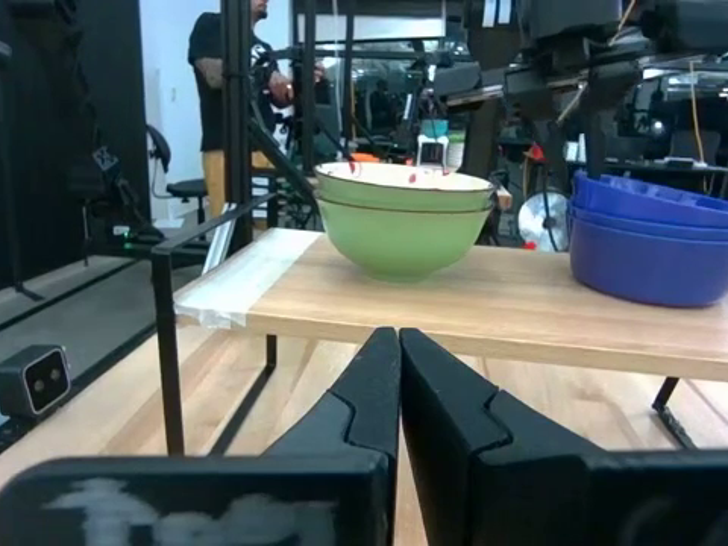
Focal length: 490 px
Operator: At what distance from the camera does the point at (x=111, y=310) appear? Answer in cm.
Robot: 200.4 cm
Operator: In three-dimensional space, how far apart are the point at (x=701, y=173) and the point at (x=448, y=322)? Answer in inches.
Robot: 143.7 in
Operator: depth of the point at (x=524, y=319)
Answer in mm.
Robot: 285 mm
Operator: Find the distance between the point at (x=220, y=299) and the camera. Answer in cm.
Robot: 28.5 cm
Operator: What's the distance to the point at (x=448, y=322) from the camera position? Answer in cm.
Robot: 27.5 cm
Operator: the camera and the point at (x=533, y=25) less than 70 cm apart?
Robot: yes
